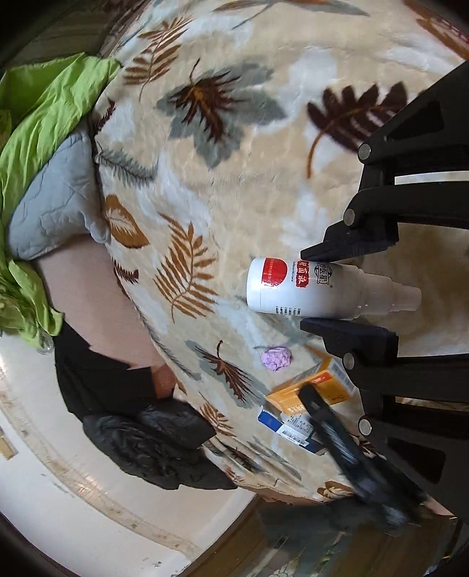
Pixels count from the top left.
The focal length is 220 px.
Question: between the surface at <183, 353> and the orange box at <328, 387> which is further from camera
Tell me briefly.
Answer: The surface at <183, 353> is the farther one.

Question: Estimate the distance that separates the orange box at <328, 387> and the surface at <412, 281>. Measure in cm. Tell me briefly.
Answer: Around 13.1 centimetres.

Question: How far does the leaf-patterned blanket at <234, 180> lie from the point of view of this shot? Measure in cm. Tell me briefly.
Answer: The camera is 18.7 centimetres from the leaf-patterned blanket at <234, 180>.

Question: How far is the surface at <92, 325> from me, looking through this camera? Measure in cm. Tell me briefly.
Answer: About 43.0 centimetres from the camera.

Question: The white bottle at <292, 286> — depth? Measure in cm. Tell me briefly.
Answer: The depth is 10.7 centimetres.

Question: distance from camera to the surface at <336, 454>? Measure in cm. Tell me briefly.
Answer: Looks like 11.1 centimetres.

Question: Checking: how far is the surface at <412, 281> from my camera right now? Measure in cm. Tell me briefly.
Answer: 13.8 centimetres, roughly.

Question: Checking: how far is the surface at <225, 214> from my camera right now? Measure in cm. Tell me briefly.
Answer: Roughly 21.3 centimetres from the viewpoint.

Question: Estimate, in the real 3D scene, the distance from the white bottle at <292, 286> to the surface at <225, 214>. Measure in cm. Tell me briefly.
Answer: The distance is about 13.8 centimetres.

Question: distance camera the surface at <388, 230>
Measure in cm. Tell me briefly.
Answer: Its depth is about 6.3 centimetres.

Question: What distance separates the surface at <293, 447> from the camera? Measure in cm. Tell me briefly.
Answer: Around 31.3 centimetres.

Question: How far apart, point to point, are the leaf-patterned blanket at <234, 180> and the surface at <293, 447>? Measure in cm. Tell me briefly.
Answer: Best guess: 40.5 centimetres.

